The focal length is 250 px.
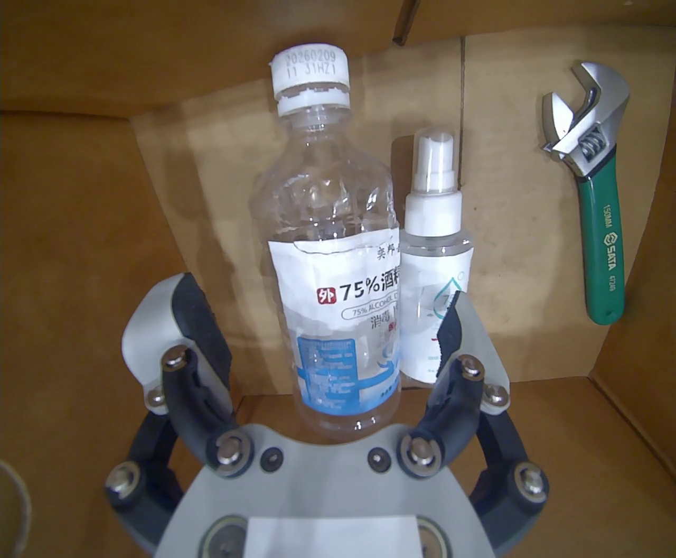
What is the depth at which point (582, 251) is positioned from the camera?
5.53 inches

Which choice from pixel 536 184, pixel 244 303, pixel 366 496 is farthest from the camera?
pixel 244 303

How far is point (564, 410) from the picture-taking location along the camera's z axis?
6.44 inches

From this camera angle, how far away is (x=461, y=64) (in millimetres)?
109

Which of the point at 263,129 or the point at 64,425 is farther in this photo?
the point at 263,129

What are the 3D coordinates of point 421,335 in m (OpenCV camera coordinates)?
(0.050, 0.029, 0.134)

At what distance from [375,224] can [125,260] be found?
0.130 m

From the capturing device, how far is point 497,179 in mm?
130

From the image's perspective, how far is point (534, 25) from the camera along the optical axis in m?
0.096

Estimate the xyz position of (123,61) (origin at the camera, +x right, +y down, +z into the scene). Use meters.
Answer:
(-0.068, -0.073, 0.076)

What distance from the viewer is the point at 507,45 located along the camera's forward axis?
0.103 m

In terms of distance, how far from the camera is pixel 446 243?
0.118 metres

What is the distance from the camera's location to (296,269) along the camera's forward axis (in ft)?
0.328

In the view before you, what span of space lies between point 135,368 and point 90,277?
0.214ft

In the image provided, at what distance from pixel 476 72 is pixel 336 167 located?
0.281 feet

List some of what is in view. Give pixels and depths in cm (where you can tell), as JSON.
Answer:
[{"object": "small spray bottle", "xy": [435, 254], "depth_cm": 11.8}, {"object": "green-handled adjustable wrench", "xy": [599, 211], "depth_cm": 12.4}, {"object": "clear alcohol bottle", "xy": [327, 237]}]

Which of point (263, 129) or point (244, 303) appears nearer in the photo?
point (263, 129)

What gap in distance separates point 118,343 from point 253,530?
0.119 m
